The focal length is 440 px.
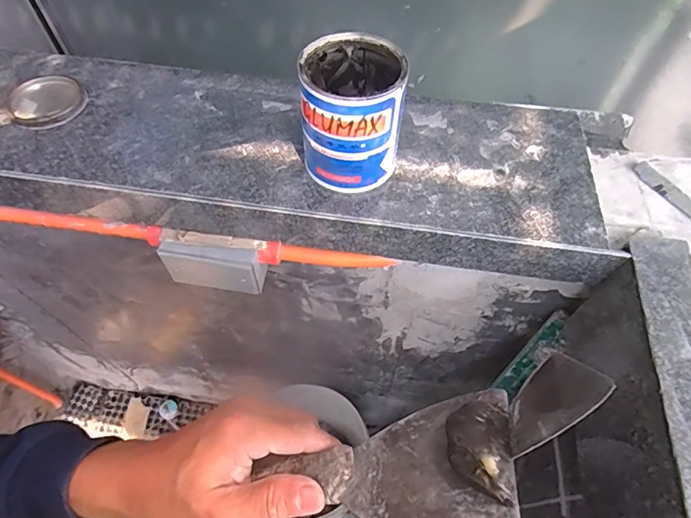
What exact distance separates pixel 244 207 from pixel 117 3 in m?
0.59

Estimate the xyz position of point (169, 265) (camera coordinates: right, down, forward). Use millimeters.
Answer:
(-218, 8, 549)

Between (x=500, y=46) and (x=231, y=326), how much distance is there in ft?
2.19

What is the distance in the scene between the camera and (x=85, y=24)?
0.82m

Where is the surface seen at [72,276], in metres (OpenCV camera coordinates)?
(-0.470, 0.029, 0.764)

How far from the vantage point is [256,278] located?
54.9 centimetres

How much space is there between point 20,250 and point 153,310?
0.25 metres

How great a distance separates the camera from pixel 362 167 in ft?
1.46

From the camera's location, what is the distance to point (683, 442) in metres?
0.35

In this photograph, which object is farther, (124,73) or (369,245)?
(124,73)

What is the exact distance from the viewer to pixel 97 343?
3.624 ft

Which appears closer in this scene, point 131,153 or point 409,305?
point 131,153

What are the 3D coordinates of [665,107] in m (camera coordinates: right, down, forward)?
(0.550, -0.261, 0.762)

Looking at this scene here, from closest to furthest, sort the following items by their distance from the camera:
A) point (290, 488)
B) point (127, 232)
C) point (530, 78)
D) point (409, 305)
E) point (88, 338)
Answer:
point (290, 488), point (127, 232), point (409, 305), point (530, 78), point (88, 338)

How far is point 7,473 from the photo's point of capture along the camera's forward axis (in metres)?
0.27

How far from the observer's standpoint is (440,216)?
1.517 ft

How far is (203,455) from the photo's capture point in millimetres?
248

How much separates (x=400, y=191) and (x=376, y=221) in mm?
49

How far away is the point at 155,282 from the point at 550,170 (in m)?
0.62

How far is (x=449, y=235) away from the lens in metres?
0.46

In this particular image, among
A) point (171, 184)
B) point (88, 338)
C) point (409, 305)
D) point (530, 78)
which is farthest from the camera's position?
point (88, 338)

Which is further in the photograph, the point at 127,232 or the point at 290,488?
the point at 127,232

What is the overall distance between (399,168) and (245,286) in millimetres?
242
